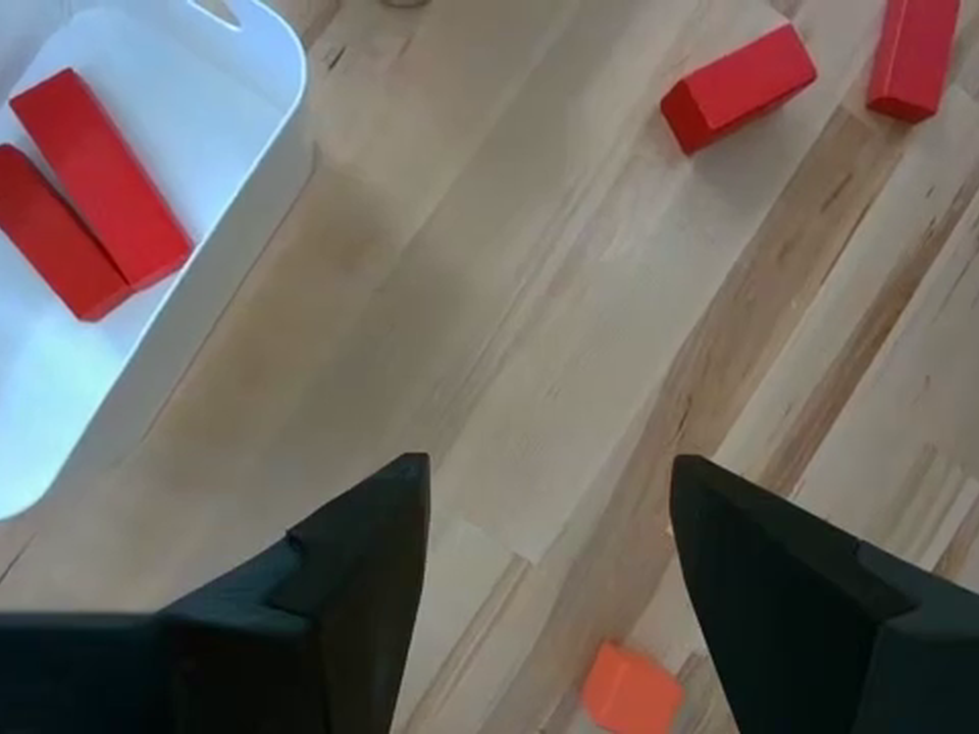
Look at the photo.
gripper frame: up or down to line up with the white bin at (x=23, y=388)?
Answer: down
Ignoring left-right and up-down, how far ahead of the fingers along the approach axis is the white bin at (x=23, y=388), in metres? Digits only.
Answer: 0.164
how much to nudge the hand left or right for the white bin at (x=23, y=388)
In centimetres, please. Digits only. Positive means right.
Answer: -21.6
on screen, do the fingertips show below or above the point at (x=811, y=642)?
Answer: above
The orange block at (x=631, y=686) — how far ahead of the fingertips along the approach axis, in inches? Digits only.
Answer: 5.0
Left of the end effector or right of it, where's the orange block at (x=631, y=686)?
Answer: right
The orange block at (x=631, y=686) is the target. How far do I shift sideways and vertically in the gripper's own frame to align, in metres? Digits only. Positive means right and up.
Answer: (0.046, -0.170)
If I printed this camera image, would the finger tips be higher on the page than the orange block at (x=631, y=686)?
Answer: yes
